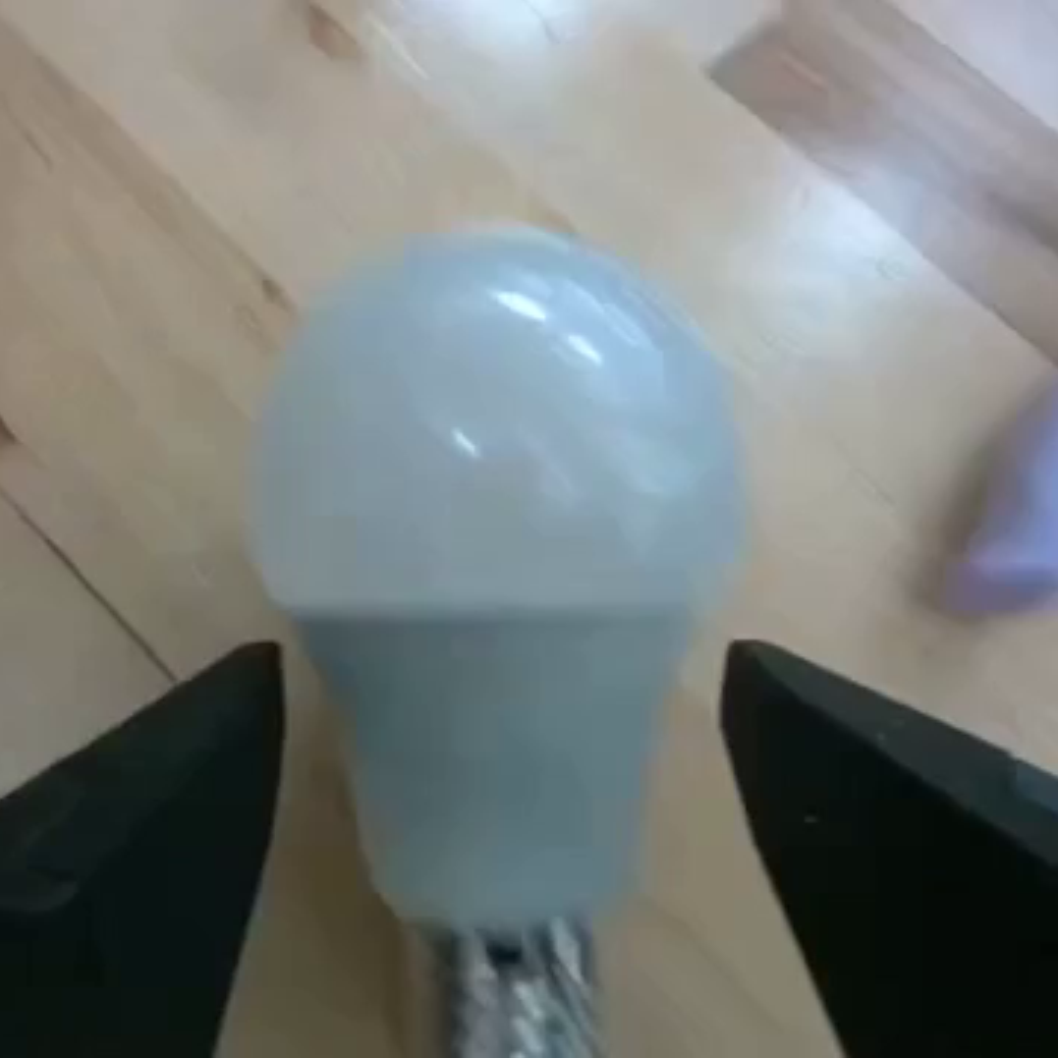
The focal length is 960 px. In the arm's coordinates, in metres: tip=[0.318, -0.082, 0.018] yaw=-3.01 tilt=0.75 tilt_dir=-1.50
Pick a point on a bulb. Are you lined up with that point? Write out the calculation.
Bulb: at (499, 464)
Where the gripper would land if lowered straight down: (539, 682)
Error right in the image ≈ -0.006 m
Error up in the image ≈ 0.015 m
Image right, in the arm's axes = (cos(yaw), sin(yaw)) = (cos(-3.01), sin(-3.01)) = (-0.991, -0.131)
Image up, in the arm's axes = (-sin(yaw), cos(yaw)) = (0.131, -0.991)
Move = error right × image right + error up × image up = -0.006 × (-0.991, -0.131) + 0.015 × (0.131, -0.991) = (0.008, -0.014) m
Target = tip + move = (0.318, -0.082) + (0.008, -0.014) = (0.326, -0.096) m
Distance to move = √(0.008² + (-0.014)²) = 0.016 m
Lined up (within 0.02 m)? 0.016 < 0.02, so yes
